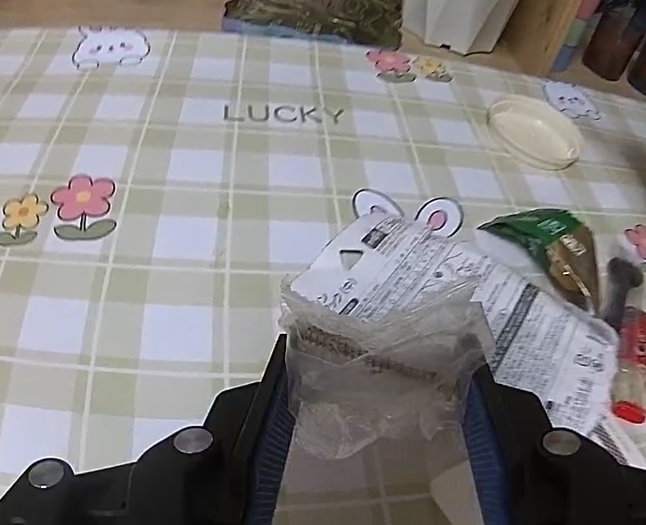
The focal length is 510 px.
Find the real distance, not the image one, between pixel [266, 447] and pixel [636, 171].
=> 47.0 centimetres
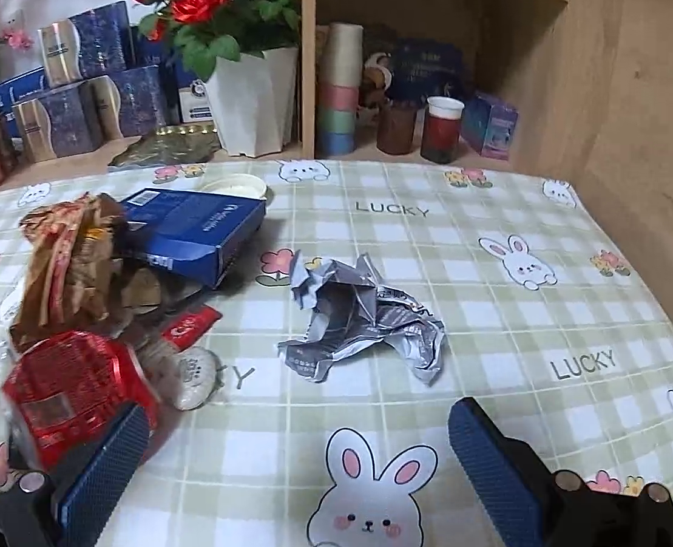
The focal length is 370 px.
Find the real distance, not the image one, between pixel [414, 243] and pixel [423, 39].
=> 62.3 centimetres
